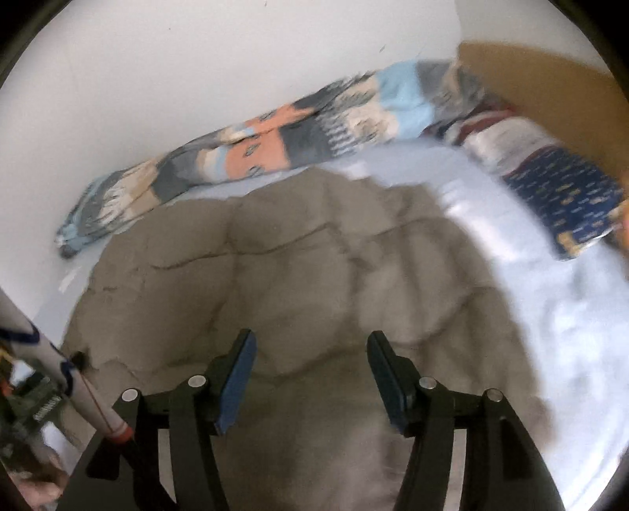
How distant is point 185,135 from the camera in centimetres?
92.3

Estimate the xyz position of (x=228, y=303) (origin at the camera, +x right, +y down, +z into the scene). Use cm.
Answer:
(-6.1, 2.5, 17.1)

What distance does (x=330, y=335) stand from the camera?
15.3 cm

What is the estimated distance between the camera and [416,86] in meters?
0.47

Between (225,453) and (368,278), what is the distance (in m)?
0.16

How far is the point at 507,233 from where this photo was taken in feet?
1.00

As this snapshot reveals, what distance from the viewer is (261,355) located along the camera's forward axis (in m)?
0.15

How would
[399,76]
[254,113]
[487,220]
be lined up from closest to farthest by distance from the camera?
[487,220] < [399,76] < [254,113]

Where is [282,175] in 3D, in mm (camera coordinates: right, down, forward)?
(-73, -240, 583)

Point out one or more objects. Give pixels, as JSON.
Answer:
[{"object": "sheet", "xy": [550, 322]}, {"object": "navy patterned pillow", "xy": [565, 197]}, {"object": "wooden headboard", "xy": [550, 83]}]

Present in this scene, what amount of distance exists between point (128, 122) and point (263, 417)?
1.42m

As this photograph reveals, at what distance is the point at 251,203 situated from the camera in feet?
0.74

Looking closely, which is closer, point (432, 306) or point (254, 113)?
point (432, 306)

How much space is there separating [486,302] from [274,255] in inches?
6.90

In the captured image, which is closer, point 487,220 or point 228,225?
point 228,225

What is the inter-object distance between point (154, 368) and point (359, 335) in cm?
15.4

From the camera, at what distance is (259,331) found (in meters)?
0.16

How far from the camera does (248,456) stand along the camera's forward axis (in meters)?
0.11
